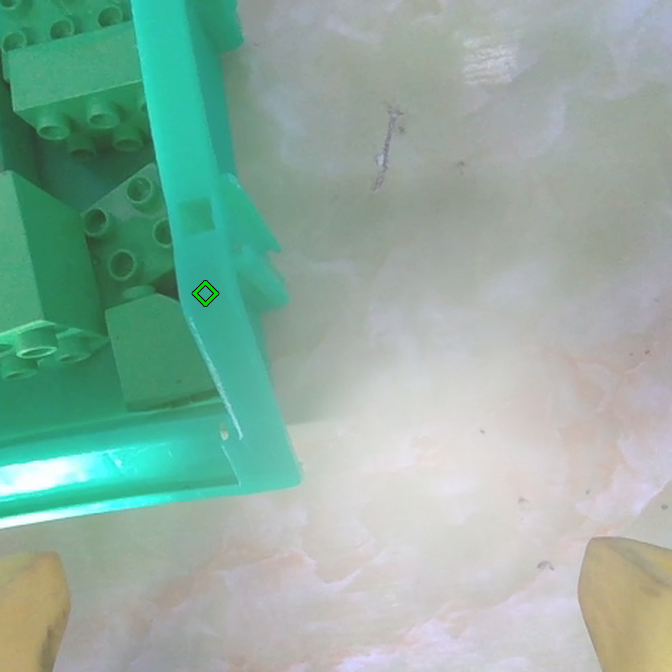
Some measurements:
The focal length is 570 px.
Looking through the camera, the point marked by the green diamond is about 10 centimetres away.
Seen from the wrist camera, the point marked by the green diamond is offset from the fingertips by 2 centimetres left.
